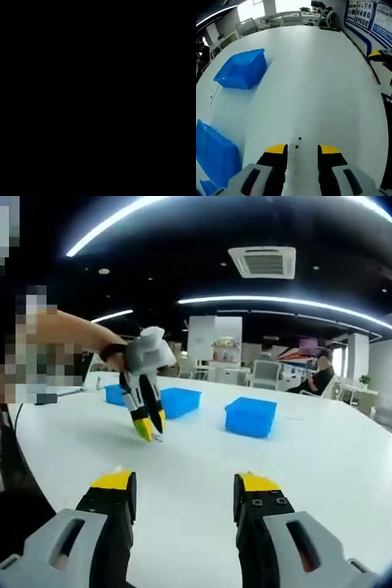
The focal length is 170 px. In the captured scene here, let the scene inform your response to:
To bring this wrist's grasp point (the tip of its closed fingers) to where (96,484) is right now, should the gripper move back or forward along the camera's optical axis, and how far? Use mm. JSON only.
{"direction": "back", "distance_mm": 51}

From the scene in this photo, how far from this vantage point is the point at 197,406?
586 millimetres

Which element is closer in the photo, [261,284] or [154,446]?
[154,446]

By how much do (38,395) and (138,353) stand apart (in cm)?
52.8

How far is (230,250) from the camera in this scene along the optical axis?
172.1 centimetres

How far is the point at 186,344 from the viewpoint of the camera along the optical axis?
4662 millimetres

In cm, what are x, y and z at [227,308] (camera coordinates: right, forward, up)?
(92.2, 442.8, 237.9)

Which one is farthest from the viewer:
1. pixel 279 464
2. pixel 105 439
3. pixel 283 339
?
pixel 283 339

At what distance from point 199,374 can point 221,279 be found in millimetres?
2187

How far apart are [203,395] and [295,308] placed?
15.062 ft

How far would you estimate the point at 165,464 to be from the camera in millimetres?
256

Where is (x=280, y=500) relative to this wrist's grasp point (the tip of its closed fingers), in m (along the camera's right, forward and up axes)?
(0.040, -0.061, 0.001)

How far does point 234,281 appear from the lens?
112.03 inches

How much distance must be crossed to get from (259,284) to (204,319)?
200.4 cm

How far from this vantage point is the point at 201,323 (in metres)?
4.495

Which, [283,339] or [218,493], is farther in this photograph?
[283,339]

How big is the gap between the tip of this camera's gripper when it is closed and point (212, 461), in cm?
16.3

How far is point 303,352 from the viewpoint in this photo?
9.375ft

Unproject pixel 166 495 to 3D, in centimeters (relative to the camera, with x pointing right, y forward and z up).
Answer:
(-3.5, 18.8, -13.3)

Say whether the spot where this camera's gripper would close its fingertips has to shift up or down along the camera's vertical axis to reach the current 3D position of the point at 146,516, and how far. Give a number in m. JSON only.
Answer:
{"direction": "down", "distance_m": 0.083}

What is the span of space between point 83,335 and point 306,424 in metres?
0.623

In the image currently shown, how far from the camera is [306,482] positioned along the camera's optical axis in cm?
20.2

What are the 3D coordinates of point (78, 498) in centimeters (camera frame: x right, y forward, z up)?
(-14.5, 14.7, -13.5)

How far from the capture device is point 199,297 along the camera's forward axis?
3.693 meters

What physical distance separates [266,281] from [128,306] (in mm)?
3591

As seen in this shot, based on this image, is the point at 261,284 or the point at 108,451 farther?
the point at 261,284

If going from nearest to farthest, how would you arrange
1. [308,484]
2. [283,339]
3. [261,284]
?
[308,484], [261,284], [283,339]
